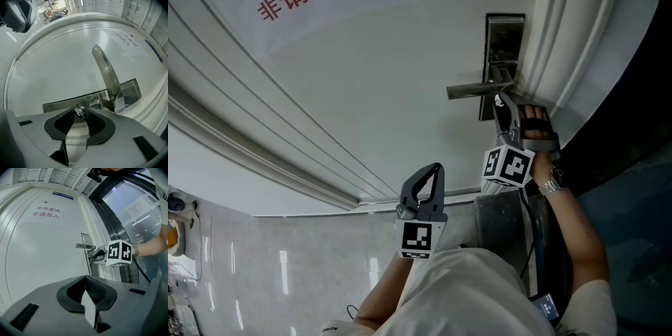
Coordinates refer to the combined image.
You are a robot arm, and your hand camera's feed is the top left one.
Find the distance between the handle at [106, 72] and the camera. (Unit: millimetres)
79 mm.
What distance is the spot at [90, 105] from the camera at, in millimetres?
117 mm.
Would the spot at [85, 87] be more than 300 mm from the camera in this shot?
No.
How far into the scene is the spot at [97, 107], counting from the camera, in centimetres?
11.2 cm.
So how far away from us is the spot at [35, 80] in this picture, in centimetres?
16.3 cm.
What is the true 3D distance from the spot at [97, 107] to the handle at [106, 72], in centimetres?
8.4 cm.
